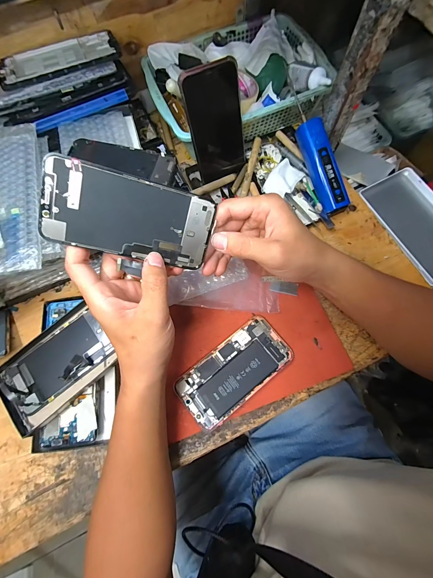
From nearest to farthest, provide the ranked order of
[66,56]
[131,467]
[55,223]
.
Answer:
1. [55,223]
2. [131,467]
3. [66,56]

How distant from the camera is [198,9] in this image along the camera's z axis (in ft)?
1.279

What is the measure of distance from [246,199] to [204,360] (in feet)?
0.662

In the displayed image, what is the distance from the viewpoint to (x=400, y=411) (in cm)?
74.5

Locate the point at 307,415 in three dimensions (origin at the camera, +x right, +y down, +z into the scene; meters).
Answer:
(0.158, 0.218, 0.452)

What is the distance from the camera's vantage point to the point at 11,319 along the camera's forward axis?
14.68 inches

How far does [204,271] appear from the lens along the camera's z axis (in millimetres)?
273

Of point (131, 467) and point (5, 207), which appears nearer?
point (131, 467)

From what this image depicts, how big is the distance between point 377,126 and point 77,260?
2.158ft

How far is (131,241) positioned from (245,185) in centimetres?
23.4

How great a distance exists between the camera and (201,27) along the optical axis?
41.2 cm

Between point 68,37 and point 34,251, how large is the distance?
316 millimetres

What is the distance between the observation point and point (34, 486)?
30.7cm

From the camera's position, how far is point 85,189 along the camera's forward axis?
0.218 m

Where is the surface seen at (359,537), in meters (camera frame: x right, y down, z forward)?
(0.144, 0.249, 0.262)

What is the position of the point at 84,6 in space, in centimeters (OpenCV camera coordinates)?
(-16.9, -36.3, 33.8)

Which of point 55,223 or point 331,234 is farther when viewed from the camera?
point 331,234

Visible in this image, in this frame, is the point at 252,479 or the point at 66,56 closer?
the point at 66,56

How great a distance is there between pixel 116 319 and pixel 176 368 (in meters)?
0.137

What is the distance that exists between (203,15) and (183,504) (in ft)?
2.514

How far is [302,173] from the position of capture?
41.5 centimetres

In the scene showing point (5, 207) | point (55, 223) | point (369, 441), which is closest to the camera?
point (55, 223)

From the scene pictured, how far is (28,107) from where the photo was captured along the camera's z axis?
13.55 inches
